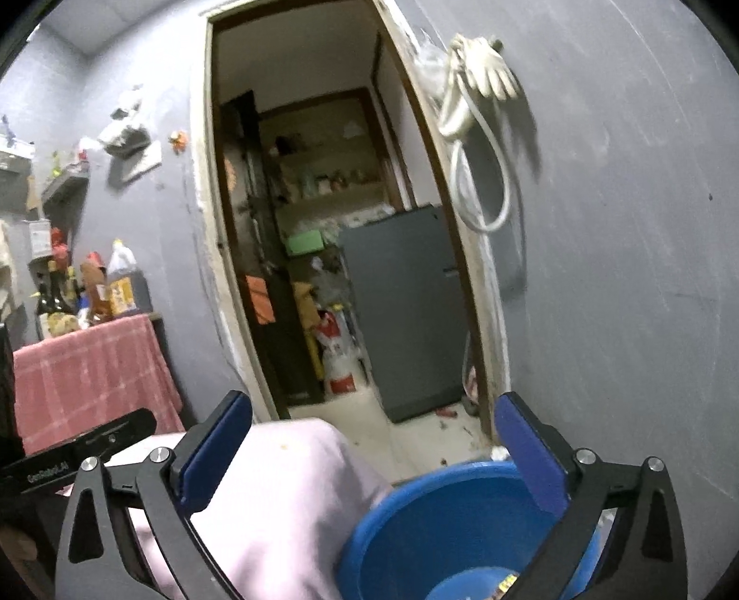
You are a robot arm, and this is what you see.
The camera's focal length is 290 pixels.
(1) Estimate the distance that separates the point at (567, 290) and the point at (461, 306). Report lengths in m. Round it. Tell me briefly.
Solution: The distance of the point at (567, 290) from the point at (461, 306) is about 0.61 m.
(2) Estimate the distance that separates the point at (342, 549) and the point at (273, 440). Report lengths in m. Round it. Tell me briefly.
Solution: The distance of the point at (342, 549) from the point at (273, 440) is about 0.18 m.
(3) Estimate the distance that separates the point at (382, 123) and the point at (450, 249). Report lengths in m. Round it. Tell me briefly.
Solution: The distance of the point at (382, 123) from the point at (450, 249) is about 1.29 m.
